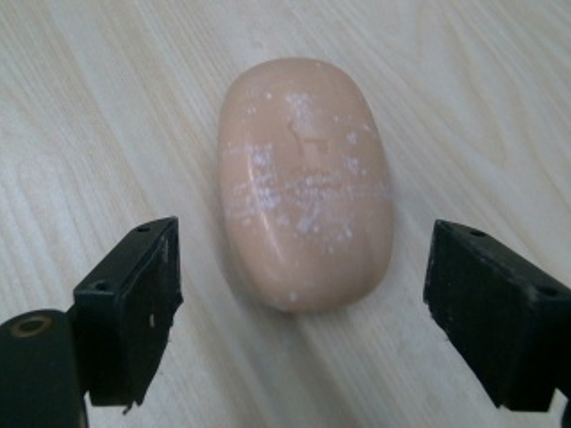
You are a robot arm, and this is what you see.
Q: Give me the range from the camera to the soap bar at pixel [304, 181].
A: 12.7 cm
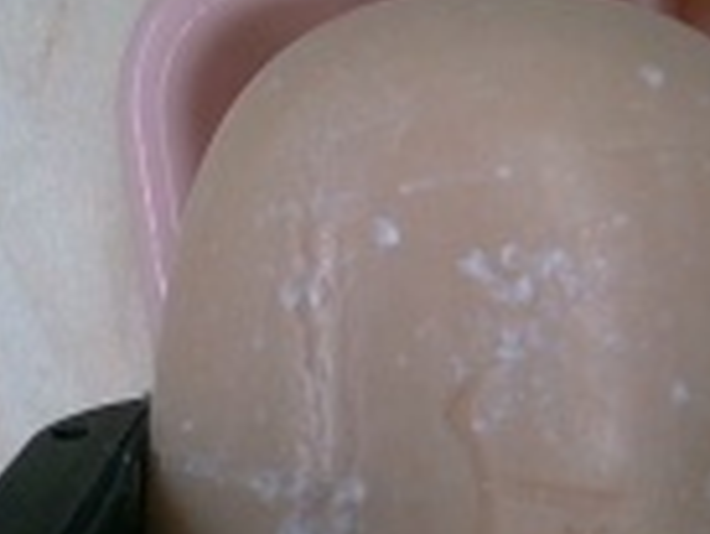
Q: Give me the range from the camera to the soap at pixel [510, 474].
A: 7.2 cm
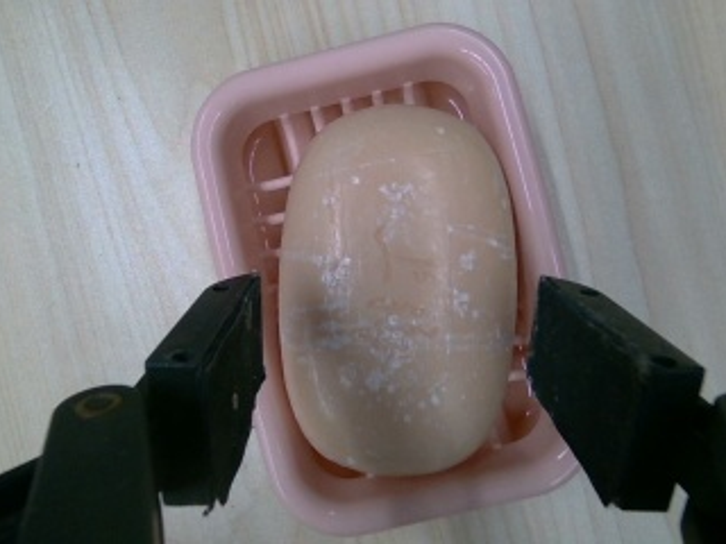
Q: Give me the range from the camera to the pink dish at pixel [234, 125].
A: 12.7 cm
